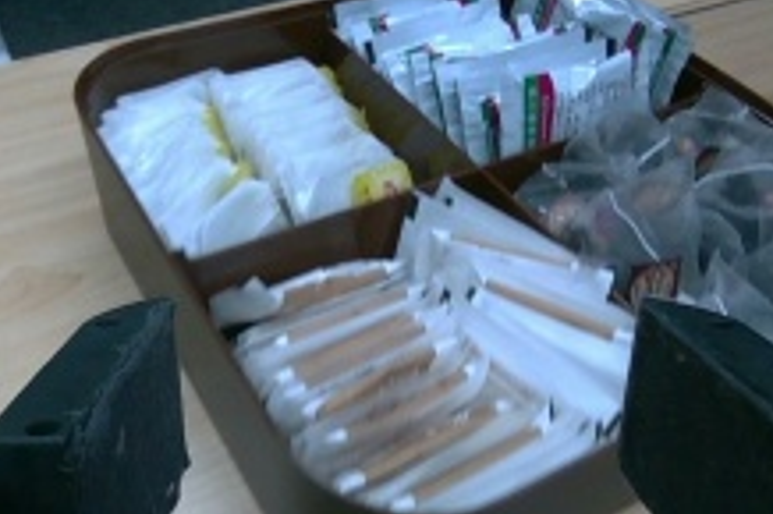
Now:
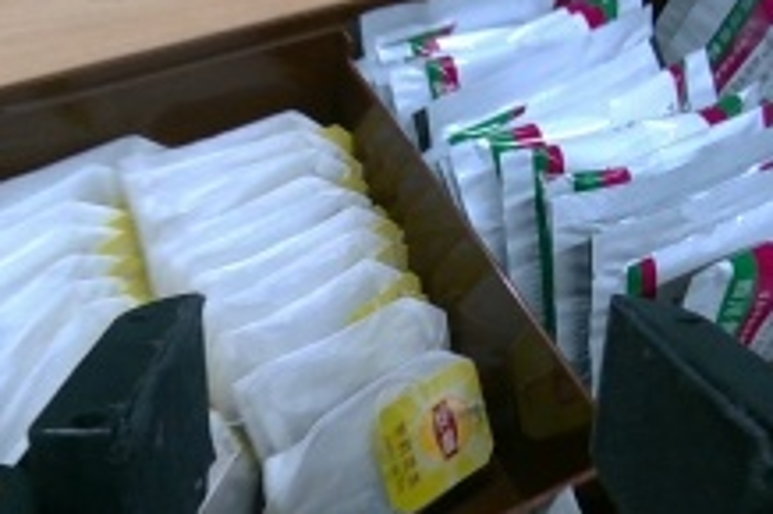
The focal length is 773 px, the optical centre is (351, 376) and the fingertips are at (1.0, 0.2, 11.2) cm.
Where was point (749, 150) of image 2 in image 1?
[545, 46]
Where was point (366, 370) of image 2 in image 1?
[348, 163]
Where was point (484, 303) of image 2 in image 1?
[413, 143]
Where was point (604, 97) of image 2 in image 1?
[471, 36]
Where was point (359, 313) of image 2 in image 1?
[341, 139]
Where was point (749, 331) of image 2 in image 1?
[546, 124]
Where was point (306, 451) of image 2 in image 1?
[314, 190]
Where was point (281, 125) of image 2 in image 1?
[294, 65]
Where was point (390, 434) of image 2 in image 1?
[361, 190]
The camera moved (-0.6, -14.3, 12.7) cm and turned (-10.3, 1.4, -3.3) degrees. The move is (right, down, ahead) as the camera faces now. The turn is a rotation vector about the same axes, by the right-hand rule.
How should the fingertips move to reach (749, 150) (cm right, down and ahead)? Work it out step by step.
Match in image 1: (545, 46)
Lens distortion: small
Corrected for the turn = (545, 46) rotated by (10.3, -1.4, 3.3) degrees = (568, -118)
Parallax in y = -118 − 150 = -268 px
Pixels from centre = -118 − 376 = -494 px
Depth = (focal length × move down − pixels from centre × move ahead) / parallax = (773 × (-14.3) − (-494) × 12.7) / (-268) = (-11053.9 − (-6273.8)) / (-268) = -4780.1 / (-268) = 17.8 cm
Right of the camera = (x − centre x) × depth / focal length = (749 − 351) × 17.8 / 773 = 9.2 cm
Down from the camera = (y − centre y) × depth / focal length = (150 − 376) × 17.8 / 773 = -5.2 cm
From the fingertips = (right, down, depth) − fingertips = (9.2, -5.2, 17.8) − (1.0, 0.2, 11.2) = (8.2, -5.4, 6.6) cm
If I closed now, would that point be between the fingertips? no
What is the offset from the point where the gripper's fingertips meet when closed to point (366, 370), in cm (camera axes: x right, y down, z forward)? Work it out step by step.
Match in image 1: (348, 163)
Lens distortion: small
Corrected for the turn = (348, 163) rotated by (10.3, -1.4, 3.3) degrees = (346, 4)
Parallax in y = 4 − 370 = -366 px
Pixels from centre = 4 − 376 = -372 px
Depth = (focal length × move down − pixels from centre × move ahead) / parallax = (773 × (-14.3) − (-372) × 12.7) / (-366) = (-11053.9 − (-4724.4)) / (-366) = -6329.5 / (-366) = 17.3 cm
Right of the camera = (x − centre x) × depth / focal length = (366 − 351) × 17.3 / 773 = 0.3 cm
Down from the camera = (y − centre y) × depth / focal length = (370 − 376) × 17.3 / 773 = -0.1 cm
From the fingertips = (right, down, depth) − fingertips = (0.3, -0.1, 17.3) − (1.0, 0.2, 11.2) = (-0.7, -0.3, 6.1) cm
If I closed now, would that point be between the fingertips? no
